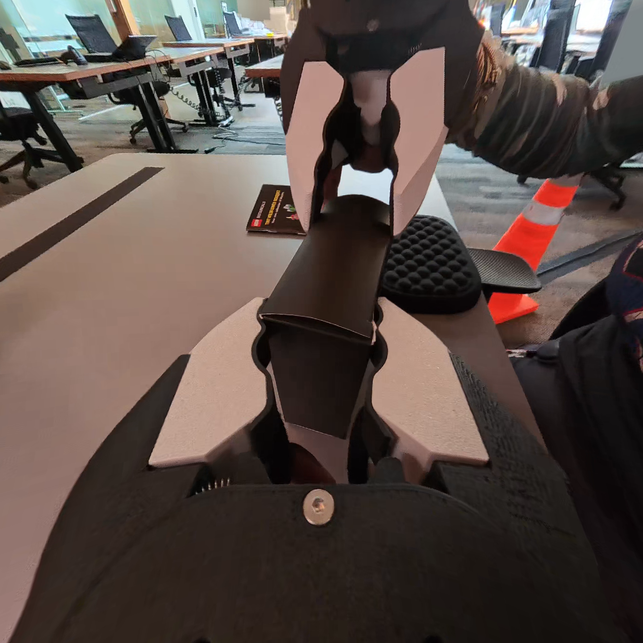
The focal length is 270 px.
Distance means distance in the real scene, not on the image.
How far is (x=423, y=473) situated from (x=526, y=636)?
0.028 metres

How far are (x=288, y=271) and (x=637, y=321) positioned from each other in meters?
0.211

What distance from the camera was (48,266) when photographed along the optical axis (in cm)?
34.5

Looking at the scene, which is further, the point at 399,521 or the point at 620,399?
the point at 620,399

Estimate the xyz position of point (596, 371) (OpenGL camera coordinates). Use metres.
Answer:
(0.210, -0.038, -0.206)

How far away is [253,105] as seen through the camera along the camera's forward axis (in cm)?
441.0

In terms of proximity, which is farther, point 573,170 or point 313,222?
point 573,170

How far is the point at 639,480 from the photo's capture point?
0.161 m

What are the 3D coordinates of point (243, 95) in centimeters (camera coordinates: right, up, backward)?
(-144.5, 417.4, -498.4)

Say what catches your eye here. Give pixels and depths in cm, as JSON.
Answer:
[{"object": "box", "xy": [334, 278], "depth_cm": 11.3}]

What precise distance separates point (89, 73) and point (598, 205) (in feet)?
11.354

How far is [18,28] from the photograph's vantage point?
3.383 meters

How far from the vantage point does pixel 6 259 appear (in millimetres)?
358

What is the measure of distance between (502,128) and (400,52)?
0.179 meters

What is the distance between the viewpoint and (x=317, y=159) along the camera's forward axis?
145mm

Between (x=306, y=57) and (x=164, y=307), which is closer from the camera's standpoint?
(x=306, y=57)

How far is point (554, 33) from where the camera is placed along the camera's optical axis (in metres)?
2.028

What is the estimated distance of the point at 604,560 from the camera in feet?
0.557
